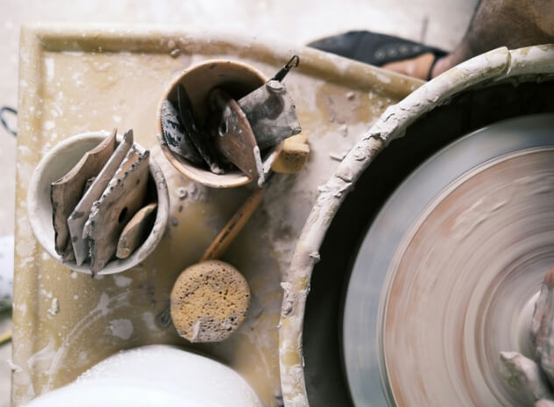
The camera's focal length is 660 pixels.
1. Is the shoe nearer to the camera than the tool holder cup located at <201, 107>, or the other way round?
the tool holder cup
2. How wide is the tool holder cup located at <201, 107> where the fingers would close on it? (in m)
~0.101 metres
3. Distance from the shoe located at <376, 48> to the tool holder cup located at <201, 107>? (in m)
~0.312 metres
